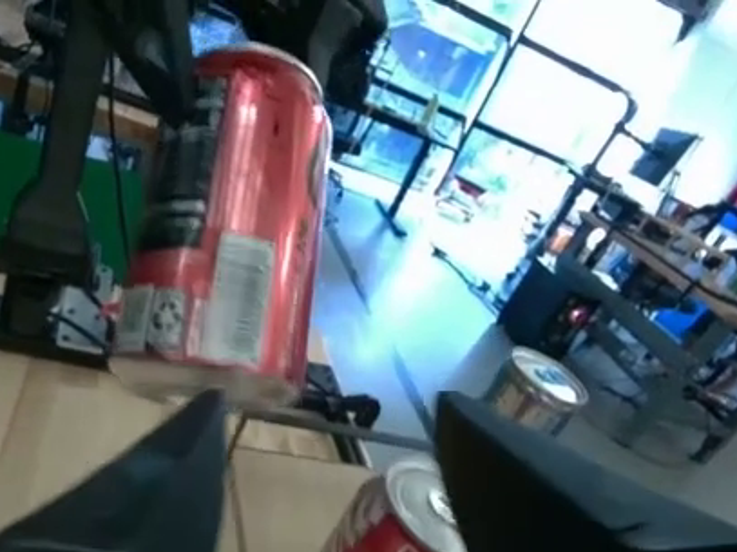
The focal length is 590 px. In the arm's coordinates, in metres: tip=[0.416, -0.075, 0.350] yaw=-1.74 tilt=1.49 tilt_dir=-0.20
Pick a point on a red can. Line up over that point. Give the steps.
Red can: pixel (218, 295)
Spot straight below the gripper: below the picture
Gap right in the picture ≈ -0.028 m
Gap up in the picture ≈ 0.079 m
Picture right, in the arm's axes = (cos(yaw), sin(yaw)) = (cos(-1.74), sin(-1.74)) = (-0.168, -0.986)
Picture up, in the arm's axes = (-sin(yaw), cos(yaw)) = (0.986, -0.168)
Move = gap right × picture right + gap up × picture up = -0.028 × (-0.168, -0.986) + 0.079 × (0.986, -0.168) = (0.083, 0.014) m
Goal = tip + move = (0.416, -0.075) + (0.083, 0.014) = (0.499, -0.061) m
Length of the move = √(0.083² + 0.014²) = 0.084 m
Lined up already (within 0.02 m)? 0.084 ≥ 0.02, so no
